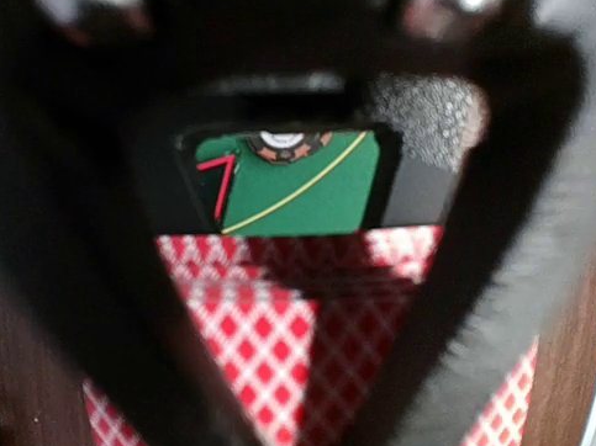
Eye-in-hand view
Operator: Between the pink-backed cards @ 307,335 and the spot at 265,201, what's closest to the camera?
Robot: pink-backed cards @ 307,335
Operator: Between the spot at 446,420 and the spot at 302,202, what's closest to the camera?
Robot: spot at 446,420
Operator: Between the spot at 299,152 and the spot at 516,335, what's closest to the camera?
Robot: spot at 516,335
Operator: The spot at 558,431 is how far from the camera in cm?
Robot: 23.9
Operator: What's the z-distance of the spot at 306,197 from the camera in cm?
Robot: 23.7
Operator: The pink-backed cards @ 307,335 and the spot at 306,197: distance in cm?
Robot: 19.7
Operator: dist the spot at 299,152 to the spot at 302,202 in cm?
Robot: 3.0
